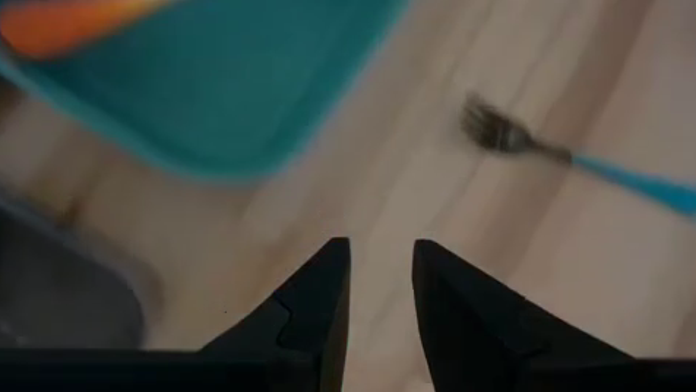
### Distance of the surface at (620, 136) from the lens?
28.4 centimeters

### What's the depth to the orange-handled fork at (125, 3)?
19.7 centimeters

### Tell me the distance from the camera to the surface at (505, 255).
26.3 centimeters

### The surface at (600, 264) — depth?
27.4 centimeters

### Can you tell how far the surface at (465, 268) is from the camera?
8.8 centimeters

